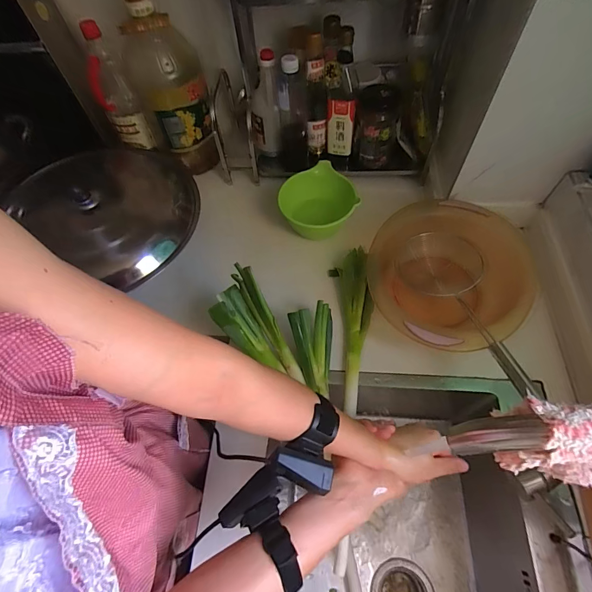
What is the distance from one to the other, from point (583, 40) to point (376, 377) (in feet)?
1.798

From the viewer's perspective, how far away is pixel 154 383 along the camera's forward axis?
279 millimetres

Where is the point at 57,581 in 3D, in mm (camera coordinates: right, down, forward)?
(-144, 172, 207)

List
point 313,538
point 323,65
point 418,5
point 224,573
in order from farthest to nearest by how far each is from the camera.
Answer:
1. point 323,65
2. point 418,5
3. point 313,538
4. point 224,573

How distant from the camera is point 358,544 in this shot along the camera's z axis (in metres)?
0.651

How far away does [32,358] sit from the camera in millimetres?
199

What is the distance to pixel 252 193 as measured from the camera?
0.827 metres

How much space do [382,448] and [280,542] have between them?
16.4cm

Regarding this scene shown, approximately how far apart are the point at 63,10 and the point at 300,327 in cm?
80.7

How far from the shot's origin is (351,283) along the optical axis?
2.214 ft

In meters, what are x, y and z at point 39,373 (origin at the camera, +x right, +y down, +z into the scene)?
(-0.157, 0.048, 0.210)

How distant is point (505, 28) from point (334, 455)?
2.391 feet

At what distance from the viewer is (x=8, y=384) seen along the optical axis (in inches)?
7.58

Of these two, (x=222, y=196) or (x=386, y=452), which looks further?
(x=222, y=196)

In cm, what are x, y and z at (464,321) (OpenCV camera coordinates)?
(30.2, 4.5, 61.8)

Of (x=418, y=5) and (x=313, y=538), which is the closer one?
(x=313, y=538)

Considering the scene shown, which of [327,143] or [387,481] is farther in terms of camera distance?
[327,143]

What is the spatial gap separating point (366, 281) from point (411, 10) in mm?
461

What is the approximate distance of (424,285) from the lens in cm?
65.9

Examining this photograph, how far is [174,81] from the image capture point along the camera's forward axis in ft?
2.207

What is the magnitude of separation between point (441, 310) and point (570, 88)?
0.377 metres

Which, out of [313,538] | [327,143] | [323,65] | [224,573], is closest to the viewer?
[224,573]

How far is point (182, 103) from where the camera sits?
0.695 metres
